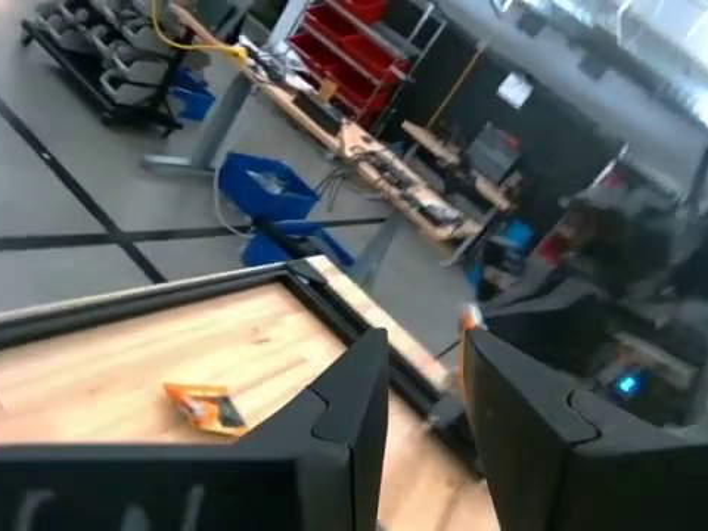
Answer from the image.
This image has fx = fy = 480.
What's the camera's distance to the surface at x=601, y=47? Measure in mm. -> About 3997 millimeters.
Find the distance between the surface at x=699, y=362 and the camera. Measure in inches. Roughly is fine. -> About 9 inches.
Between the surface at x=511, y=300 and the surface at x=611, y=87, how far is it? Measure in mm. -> About 4548 millimeters.
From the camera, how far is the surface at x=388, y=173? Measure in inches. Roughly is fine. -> About 84 inches.
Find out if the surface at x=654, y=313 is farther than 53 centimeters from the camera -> Nope.
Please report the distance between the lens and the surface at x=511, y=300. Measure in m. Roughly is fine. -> About 0.29 meters.
